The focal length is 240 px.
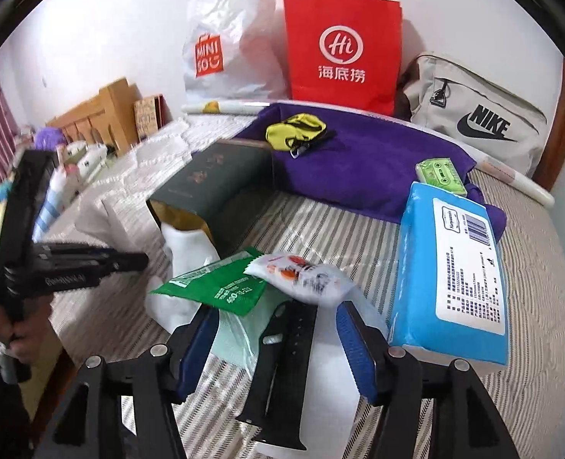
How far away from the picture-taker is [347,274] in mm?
201

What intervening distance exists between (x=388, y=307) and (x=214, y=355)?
14.5cm

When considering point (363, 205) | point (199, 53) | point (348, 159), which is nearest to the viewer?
point (363, 205)

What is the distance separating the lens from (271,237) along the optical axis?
23.4 cm

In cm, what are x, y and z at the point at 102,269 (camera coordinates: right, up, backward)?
(-14.5, -3.0, -14.7)

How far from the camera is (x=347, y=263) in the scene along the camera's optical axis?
0.685 ft

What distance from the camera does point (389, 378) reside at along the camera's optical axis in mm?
62

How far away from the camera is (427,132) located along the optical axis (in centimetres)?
33.0

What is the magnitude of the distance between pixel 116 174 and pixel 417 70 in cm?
62.6

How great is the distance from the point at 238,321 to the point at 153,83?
3.067 feet

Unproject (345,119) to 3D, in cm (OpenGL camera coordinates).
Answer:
(11.0, 19.3, -37.1)

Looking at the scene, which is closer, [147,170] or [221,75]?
[147,170]

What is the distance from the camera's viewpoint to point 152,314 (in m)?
0.172

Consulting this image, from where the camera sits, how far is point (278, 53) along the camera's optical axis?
0.435 meters

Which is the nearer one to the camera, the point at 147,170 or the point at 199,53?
the point at 147,170

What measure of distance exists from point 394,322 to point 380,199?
131mm

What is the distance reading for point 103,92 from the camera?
62.2cm

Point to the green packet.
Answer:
(215, 286)
